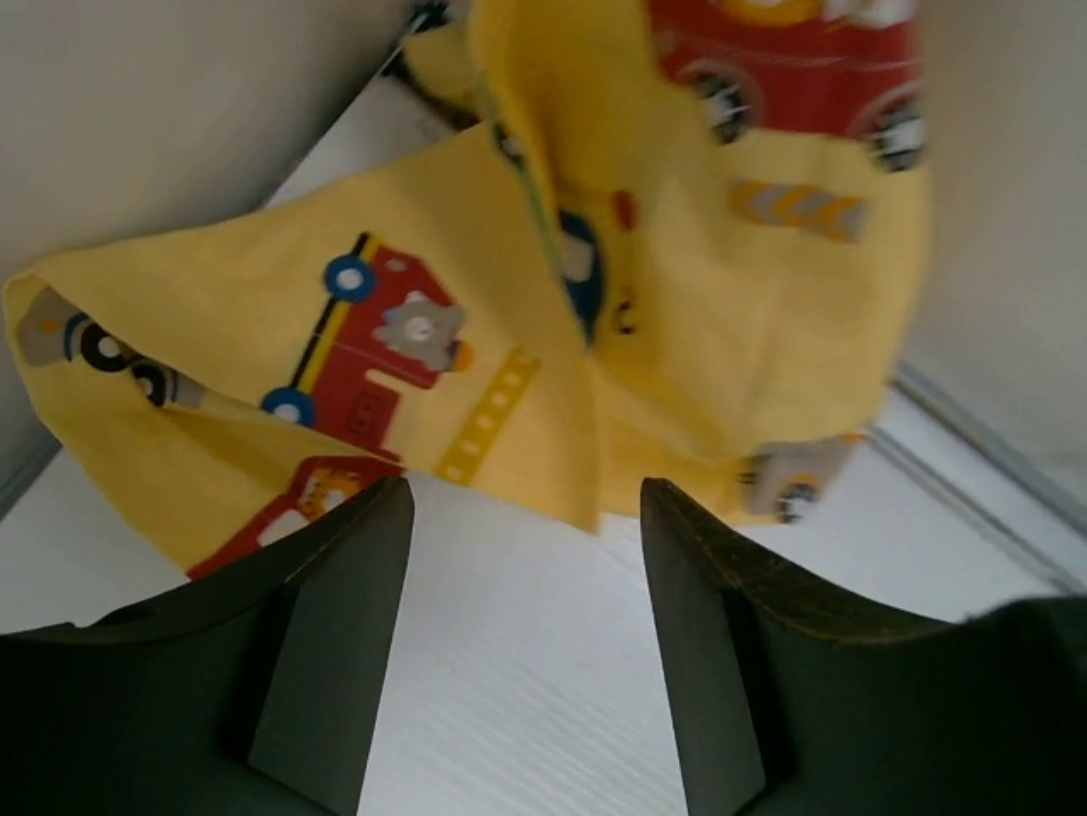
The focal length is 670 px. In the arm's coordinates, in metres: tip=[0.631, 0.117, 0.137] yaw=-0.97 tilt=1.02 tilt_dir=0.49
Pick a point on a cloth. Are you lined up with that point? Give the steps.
Cloth: at (651, 272)
Going straight down, the gripper lands at: (484, 494)
Gap right in the picture: about 0.050 m
Gap up in the picture: about 0.071 m
Picture right, in the arm's axes = (cos(yaw), sin(yaw)) = (cos(-0.97), sin(-0.97)) = (0.565, -0.825)
Picture up, in the arm's axes = (-sin(yaw), cos(yaw)) = (0.825, 0.565)
Move = gap right * picture right + gap up * picture up = 0.050 * (0.565, -0.825) + 0.071 * (0.825, 0.565) = (0.087, -0.001) m
Goal = tip + move = (0.631, 0.117) + (0.087, -0.001) = (0.718, 0.116) m
Distance to move = sqrt(0.087^2 + (-0.001)^2) = 0.087 m
Lined up (within 0.02 m)? 0.087 >= 0.02, so no
